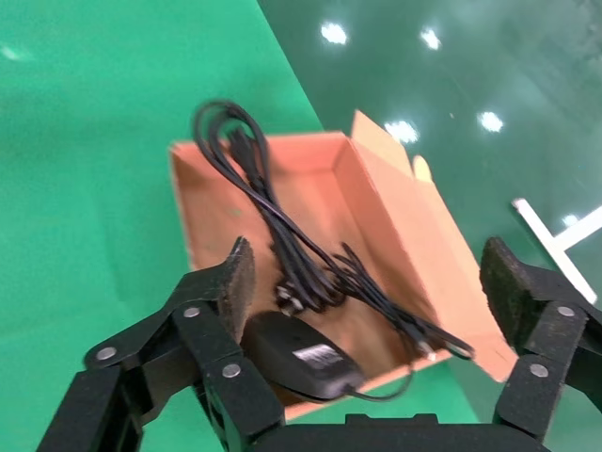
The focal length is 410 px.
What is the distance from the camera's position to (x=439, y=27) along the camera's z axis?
6.634ft

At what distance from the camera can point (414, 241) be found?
0.390 meters

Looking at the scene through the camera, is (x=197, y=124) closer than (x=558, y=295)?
No

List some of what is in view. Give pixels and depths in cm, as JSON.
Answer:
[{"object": "mouse", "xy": [300, 363], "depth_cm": 24.3}]

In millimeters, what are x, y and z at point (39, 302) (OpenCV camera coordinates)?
(-194, 57, 323)

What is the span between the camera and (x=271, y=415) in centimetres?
7.6

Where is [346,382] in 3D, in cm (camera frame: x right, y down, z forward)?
(2.7, 9.1, 23.4)

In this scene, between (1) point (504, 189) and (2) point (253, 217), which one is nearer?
(2) point (253, 217)

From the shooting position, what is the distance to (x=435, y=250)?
41.0cm

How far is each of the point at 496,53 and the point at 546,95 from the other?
1.126 feet

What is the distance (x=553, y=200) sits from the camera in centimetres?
155.2

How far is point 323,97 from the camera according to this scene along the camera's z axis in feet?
4.792

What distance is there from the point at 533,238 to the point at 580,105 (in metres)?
1.161

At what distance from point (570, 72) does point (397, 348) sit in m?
2.553

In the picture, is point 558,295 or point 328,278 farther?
point 328,278

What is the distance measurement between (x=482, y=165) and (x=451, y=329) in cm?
133.7

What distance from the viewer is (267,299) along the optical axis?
1.224 ft

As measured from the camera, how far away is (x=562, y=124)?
189.1 cm
